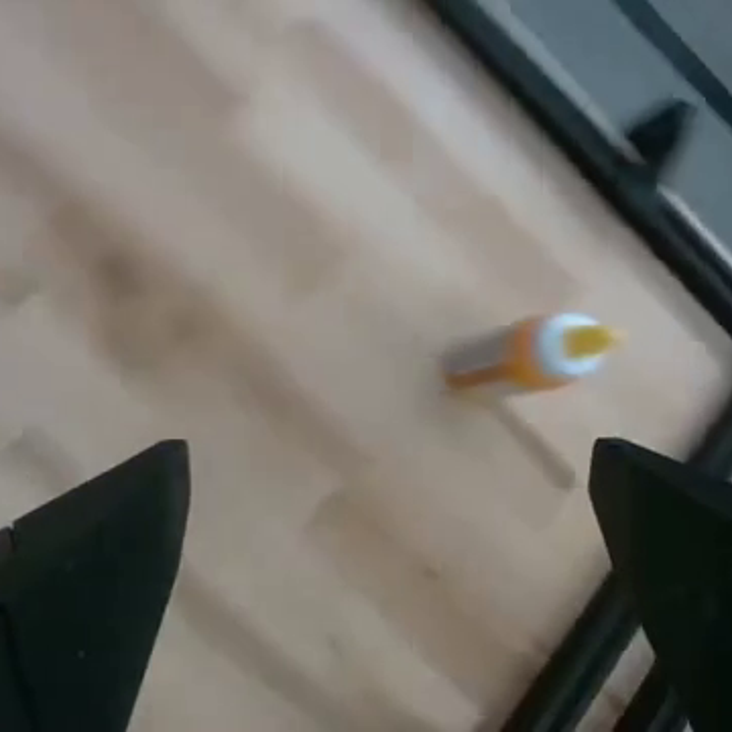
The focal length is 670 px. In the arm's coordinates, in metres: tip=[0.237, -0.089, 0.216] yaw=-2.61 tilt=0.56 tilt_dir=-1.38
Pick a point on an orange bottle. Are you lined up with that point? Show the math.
Orange bottle: at (531, 350)
Spot straight below the gripper: (271, 470)
Gap right in the picture ~ 0.102 m
Gap up in the picture ~ 0.050 m
Picture right, in the arm's axes = (cos(yaw), sin(yaw)) = (cos(-2.61), sin(-2.61)) = (-0.862, -0.507)
Picture up, in the arm's axes = (-sin(yaw), cos(yaw)) = (0.507, -0.862)
Move = gap right * picture right + gap up * picture up = 0.102 * (-0.862, -0.507) + 0.050 * (0.507, -0.862) = (-0.063, -0.095) m
Target = tip + move = (0.237, -0.089) + (-0.063, -0.095) = (0.174, -0.184) m
Length of the move = sqrt((-0.063)**2 + (-0.095)**2) = 0.114 m
Lined up (within 0.02 m)? 0.114 >= 0.02, so no
